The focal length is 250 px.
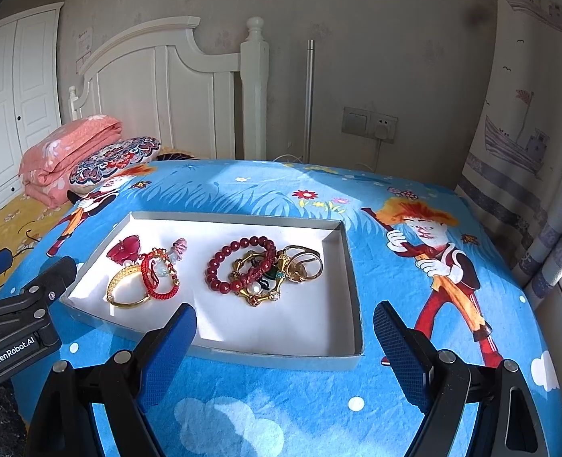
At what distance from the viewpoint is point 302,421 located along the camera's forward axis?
138mm

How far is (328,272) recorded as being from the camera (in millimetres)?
257

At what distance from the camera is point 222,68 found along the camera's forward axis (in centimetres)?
72.2

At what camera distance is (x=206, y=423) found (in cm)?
13.3

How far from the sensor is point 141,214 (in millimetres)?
307

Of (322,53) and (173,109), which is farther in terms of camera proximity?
(173,109)

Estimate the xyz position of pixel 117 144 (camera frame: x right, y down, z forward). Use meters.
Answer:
(-0.657, -0.344, 0.798)

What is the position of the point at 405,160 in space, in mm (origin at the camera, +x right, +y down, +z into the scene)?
(405, -228, 718)

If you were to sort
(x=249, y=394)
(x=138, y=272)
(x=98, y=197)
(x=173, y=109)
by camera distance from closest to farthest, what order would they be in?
1. (x=249, y=394)
2. (x=138, y=272)
3. (x=98, y=197)
4. (x=173, y=109)

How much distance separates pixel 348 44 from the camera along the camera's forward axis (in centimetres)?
59.0

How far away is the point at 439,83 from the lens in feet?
1.78

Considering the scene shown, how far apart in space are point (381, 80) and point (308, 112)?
0.26 m

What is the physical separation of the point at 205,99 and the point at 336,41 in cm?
51.3

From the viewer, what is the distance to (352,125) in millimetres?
731

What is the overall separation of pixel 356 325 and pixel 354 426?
8.2cm

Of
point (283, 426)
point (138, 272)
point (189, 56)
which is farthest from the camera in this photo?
point (189, 56)

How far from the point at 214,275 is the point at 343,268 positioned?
0.13 meters

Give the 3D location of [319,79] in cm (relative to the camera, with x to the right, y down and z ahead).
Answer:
(12.0, -48.1, 68.8)

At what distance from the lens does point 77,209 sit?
1.226ft

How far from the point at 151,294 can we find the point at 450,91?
0.87 metres

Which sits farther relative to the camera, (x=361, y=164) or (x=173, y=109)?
(x=173, y=109)

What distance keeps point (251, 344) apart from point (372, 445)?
131 mm

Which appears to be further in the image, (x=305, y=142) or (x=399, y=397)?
(x=305, y=142)
